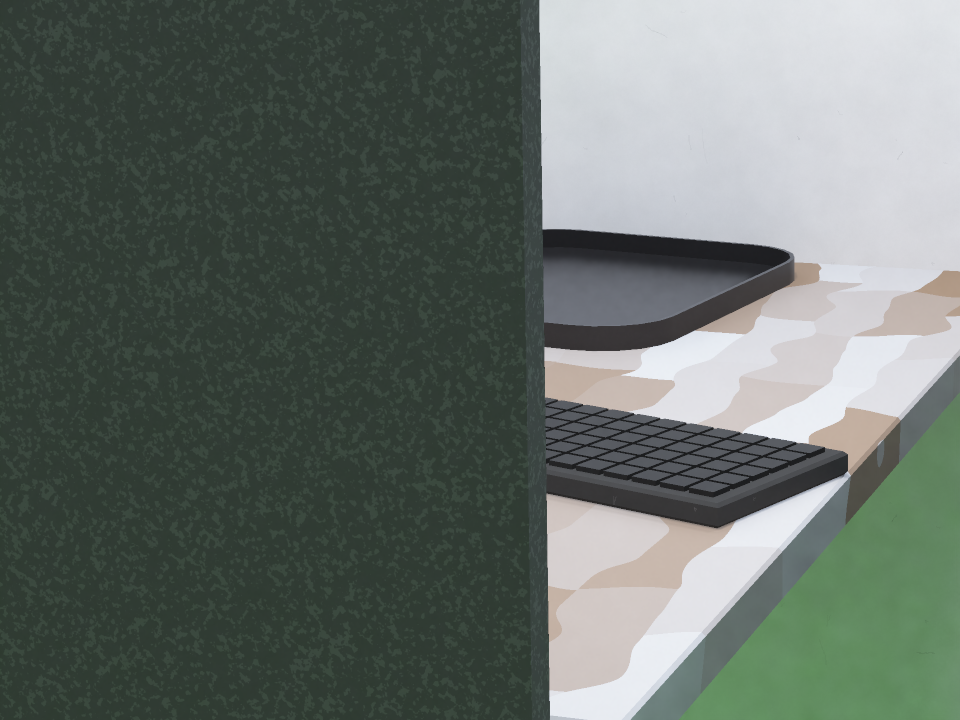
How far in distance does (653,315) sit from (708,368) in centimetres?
15.1

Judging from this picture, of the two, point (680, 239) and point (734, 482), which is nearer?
point (734, 482)

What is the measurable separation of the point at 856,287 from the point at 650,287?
0.502 ft

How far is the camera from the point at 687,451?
5.116 ft

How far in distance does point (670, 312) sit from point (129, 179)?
0.948 m

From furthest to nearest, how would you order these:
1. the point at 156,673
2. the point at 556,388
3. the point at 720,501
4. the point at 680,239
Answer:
1. the point at 680,239
2. the point at 556,388
3. the point at 720,501
4. the point at 156,673

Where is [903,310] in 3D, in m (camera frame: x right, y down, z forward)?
(0.303, -0.035, 1.977)

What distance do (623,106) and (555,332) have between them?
347mm

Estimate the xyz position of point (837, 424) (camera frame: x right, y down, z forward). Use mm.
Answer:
(216, 39, 1675)

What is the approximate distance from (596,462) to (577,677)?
0.300 meters

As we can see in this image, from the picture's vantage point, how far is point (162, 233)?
106.5cm

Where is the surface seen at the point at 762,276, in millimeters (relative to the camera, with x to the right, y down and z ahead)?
(207, -61, 2024)

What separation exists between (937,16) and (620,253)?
0.311 meters

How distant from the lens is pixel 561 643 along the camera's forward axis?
1.300 metres

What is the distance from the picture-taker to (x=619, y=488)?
1507 millimetres

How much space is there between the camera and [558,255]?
218.0 cm

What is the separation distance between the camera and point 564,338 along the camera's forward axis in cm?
188.0

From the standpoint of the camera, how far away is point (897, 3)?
81.74 inches

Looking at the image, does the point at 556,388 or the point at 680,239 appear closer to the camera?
the point at 556,388

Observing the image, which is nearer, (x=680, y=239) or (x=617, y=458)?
(x=617, y=458)

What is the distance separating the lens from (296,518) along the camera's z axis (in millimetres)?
1072

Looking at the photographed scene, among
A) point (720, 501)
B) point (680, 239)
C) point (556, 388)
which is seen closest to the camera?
point (720, 501)

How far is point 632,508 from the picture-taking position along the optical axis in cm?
150.4
